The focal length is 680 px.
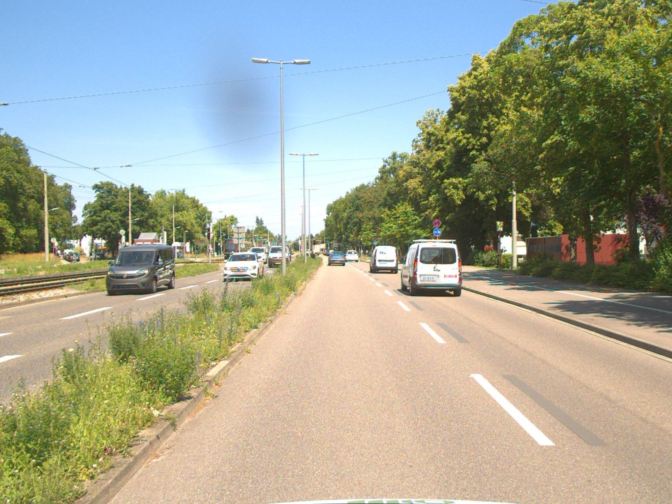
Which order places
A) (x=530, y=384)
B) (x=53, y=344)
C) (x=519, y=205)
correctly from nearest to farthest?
(x=530, y=384) < (x=53, y=344) < (x=519, y=205)

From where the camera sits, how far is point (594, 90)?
21469 mm

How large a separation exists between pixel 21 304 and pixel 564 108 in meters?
19.6

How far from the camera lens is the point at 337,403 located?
6824mm

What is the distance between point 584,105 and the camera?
22.2m

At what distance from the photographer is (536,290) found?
2243 centimetres

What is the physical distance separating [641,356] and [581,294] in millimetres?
11131

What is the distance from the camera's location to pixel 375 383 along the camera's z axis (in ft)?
25.8

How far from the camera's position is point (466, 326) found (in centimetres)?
1347

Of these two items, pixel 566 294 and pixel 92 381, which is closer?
pixel 92 381

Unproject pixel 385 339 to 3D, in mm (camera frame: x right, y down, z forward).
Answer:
(863, 1431, 11678)

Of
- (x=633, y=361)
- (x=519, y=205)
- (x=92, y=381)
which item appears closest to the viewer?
(x=92, y=381)

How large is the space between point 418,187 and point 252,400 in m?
73.2

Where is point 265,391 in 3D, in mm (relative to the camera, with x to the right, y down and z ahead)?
(-770, 1457, 7505)

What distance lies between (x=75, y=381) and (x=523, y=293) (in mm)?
17123

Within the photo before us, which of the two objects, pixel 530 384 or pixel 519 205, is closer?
pixel 530 384

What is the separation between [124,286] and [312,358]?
61.1ft

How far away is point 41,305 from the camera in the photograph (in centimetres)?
2216

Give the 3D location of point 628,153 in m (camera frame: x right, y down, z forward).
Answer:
(11.16, -3.57, 25.43)

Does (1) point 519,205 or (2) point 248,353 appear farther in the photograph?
(1) point 519,205

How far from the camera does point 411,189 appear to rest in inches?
3107

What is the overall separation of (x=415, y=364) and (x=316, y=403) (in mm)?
2590

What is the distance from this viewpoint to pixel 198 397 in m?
6.84
